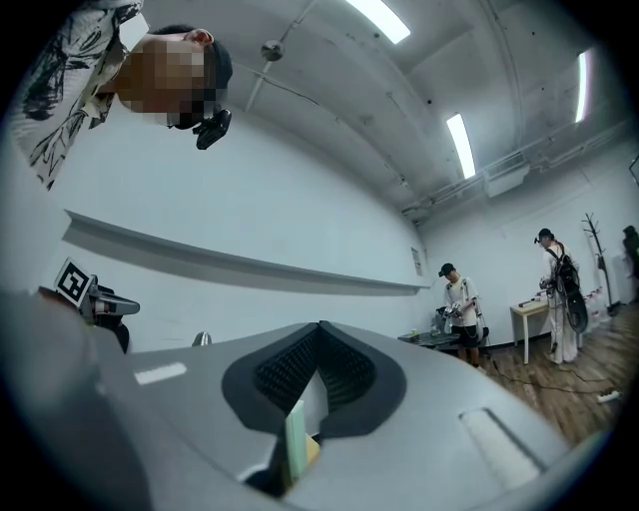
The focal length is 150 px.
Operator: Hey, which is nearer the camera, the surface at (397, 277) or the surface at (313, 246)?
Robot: surface at (313, 246)
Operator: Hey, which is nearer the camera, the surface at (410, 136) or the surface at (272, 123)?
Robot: surface at (272, 123)
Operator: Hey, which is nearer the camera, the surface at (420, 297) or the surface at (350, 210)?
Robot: surface at (350, 210)
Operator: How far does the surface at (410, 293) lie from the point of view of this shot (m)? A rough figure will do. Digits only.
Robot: 2.4
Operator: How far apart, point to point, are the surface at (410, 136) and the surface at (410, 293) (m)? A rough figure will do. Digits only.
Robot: 2.5
